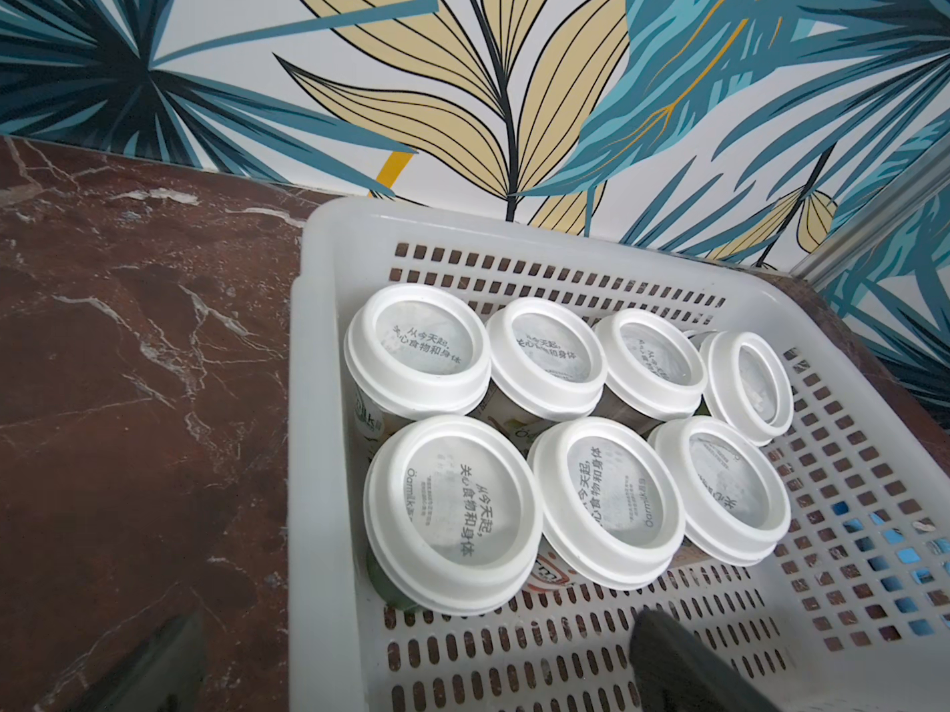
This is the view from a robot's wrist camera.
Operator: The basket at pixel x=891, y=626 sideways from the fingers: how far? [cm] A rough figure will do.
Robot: 27 to the right
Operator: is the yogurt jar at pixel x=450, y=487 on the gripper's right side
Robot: yes
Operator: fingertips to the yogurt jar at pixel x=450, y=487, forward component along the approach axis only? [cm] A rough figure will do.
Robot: 8
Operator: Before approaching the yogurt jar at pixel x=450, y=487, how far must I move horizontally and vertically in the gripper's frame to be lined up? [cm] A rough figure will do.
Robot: 1 to the right; 3 down
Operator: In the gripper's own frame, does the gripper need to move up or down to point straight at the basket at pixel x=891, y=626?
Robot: down
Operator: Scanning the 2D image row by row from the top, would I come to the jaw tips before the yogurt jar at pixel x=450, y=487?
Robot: no
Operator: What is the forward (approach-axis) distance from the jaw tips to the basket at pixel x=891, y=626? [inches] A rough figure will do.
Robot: 4
